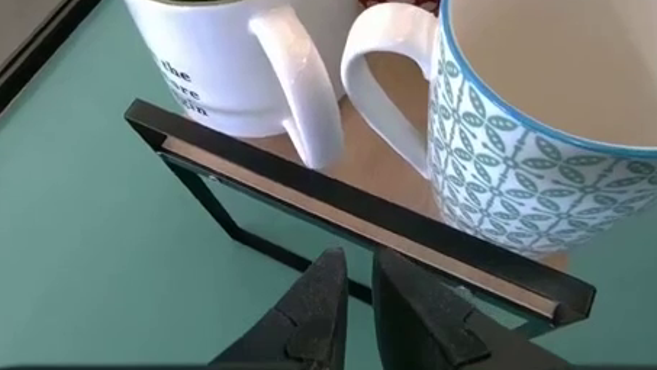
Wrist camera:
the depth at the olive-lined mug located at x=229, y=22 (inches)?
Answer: 6.4 in
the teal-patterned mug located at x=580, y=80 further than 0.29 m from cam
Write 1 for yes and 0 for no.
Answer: 0
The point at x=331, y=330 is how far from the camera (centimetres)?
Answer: 6.7 cm
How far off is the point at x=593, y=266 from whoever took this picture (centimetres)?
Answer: 33.5 cm
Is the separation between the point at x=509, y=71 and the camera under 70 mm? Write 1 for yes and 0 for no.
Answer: 0
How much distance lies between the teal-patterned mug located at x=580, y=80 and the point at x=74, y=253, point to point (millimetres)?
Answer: 376 mm
